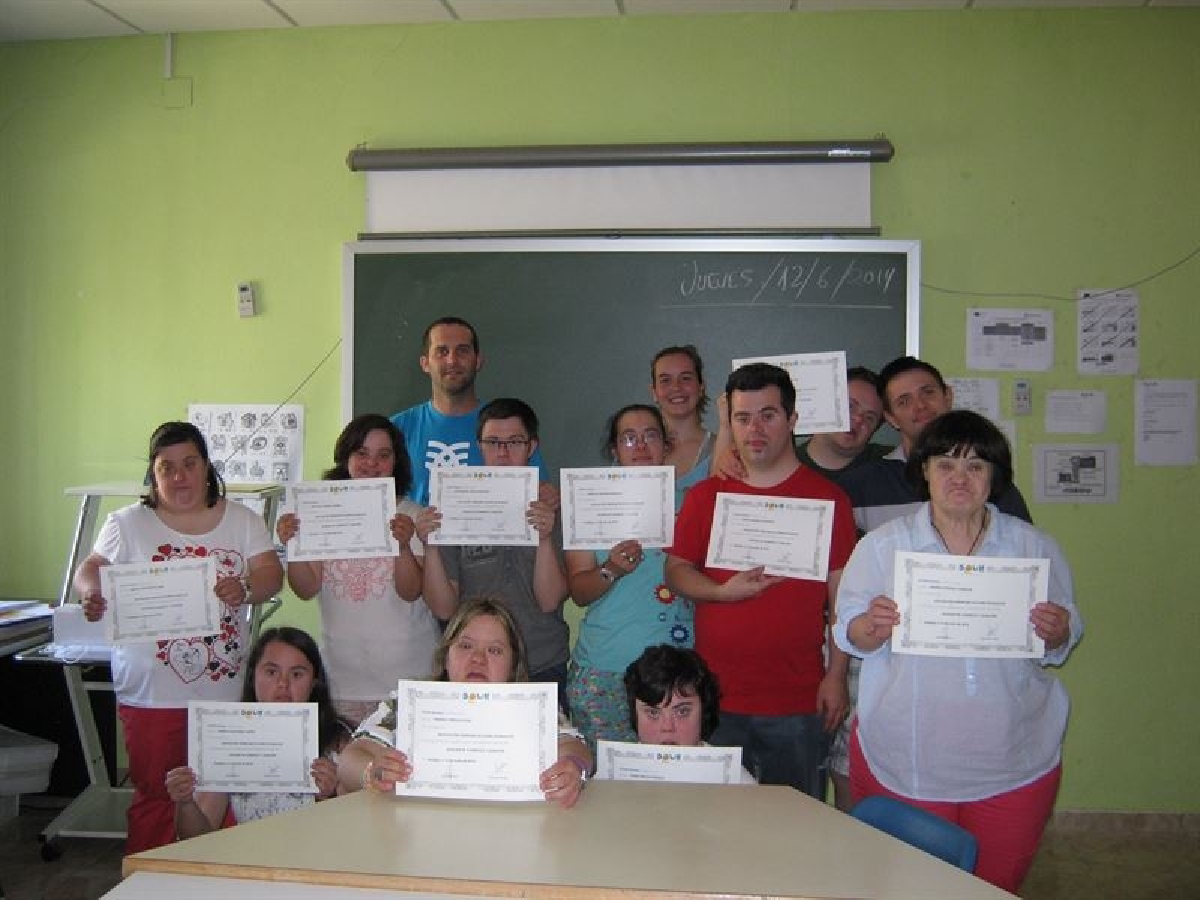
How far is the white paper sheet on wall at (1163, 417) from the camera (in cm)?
408.6
